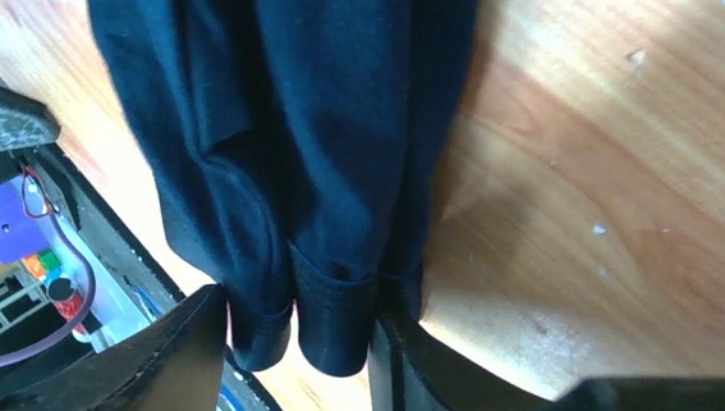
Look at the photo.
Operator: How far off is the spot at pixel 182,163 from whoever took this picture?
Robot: 121 mm
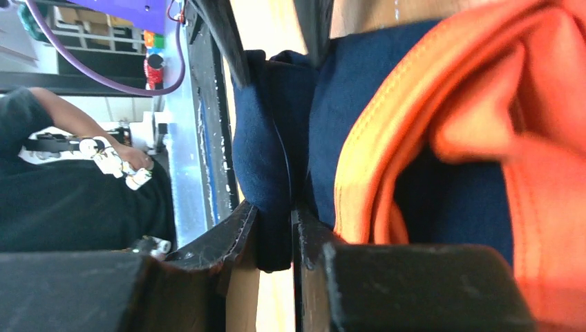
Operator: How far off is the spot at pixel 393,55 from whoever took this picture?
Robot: 84 mm
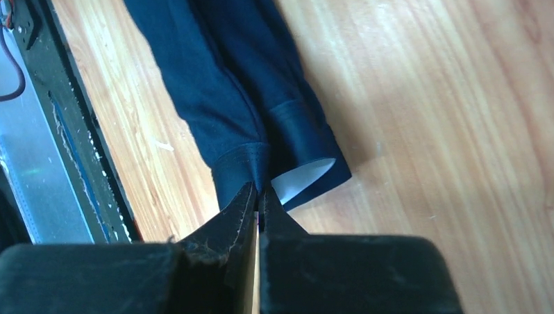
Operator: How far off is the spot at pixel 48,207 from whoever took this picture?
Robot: 552 mm
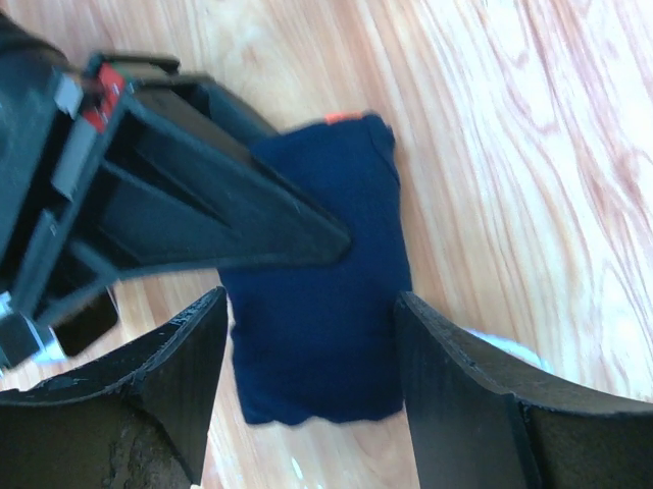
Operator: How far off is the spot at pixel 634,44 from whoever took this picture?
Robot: 133 mm
